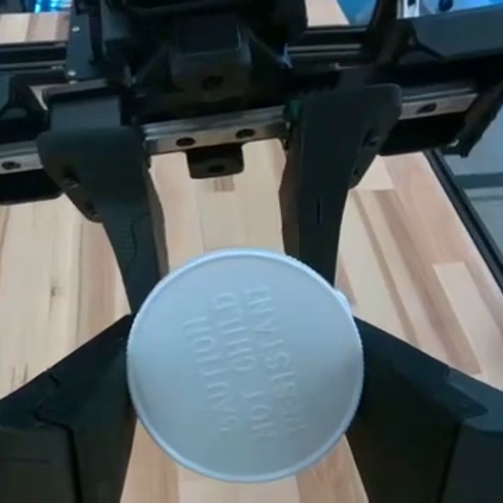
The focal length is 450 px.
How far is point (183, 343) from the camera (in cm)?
8.5
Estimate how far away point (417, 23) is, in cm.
12.8
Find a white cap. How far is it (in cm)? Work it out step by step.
Pixel: (248, 363)
Opposite edges: (127, 365), (362, 365)
Apparent size = 362 - 127 = 235 px
Real size: about 4.4 cm
Depth = focal length * real size / apparent size = 450 * 4.4 / 235 = 8.4 cm
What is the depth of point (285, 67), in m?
0.138
